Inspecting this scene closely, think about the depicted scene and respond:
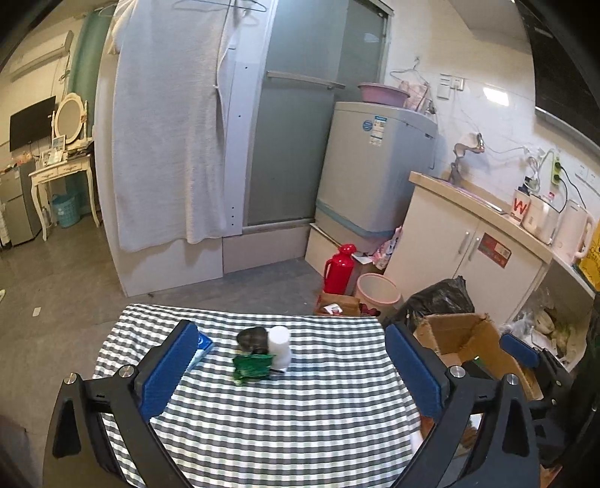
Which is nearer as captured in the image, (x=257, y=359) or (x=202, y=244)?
(x=257, y=359)

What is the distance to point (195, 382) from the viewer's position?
0.317m

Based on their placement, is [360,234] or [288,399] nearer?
[288,399]

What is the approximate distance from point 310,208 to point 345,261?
0.503m

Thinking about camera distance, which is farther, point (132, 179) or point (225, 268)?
point (225, 268)

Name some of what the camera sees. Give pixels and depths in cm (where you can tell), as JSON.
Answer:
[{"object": "red thermos", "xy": [339, 268], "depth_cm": 112.2}, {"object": "white tube", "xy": [279, 347], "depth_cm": 31.6}, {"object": "washing machine", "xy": [375, 173], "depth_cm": 97.3}, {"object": "pink bin", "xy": [377, 295]}, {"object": "checked tablecloth", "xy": [284, 420], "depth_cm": 29.0}, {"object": "blue-white packet", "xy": [200, 347]}]

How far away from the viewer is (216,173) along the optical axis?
976mm

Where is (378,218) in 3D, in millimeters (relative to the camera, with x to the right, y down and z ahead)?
(428, -191, 1068)

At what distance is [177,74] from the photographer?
0.616 meters

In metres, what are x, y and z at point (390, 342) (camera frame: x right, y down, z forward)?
(0.049, 0.042, 0.101)

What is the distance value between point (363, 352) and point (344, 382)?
86 mm

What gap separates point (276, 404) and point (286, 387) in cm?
3.5

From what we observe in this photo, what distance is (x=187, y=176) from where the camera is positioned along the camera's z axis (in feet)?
2.912

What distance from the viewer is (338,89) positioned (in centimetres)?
108.2

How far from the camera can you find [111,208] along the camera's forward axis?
77.2 cm

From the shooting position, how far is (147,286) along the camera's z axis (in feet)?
3.598

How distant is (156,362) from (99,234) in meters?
2.223

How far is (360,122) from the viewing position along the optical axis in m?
0.952
